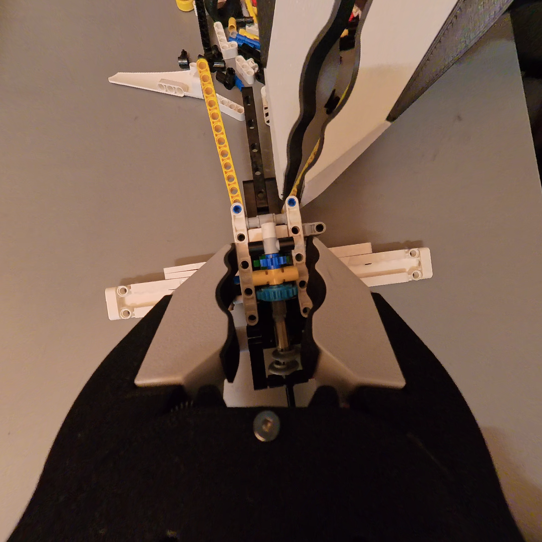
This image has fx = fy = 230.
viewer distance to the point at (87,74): 20.1 cm
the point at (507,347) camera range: 16.8 cm
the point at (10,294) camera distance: 16.9 cm
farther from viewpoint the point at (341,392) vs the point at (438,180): the point at (438,180)
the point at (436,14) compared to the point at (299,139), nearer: the point at (436,14)
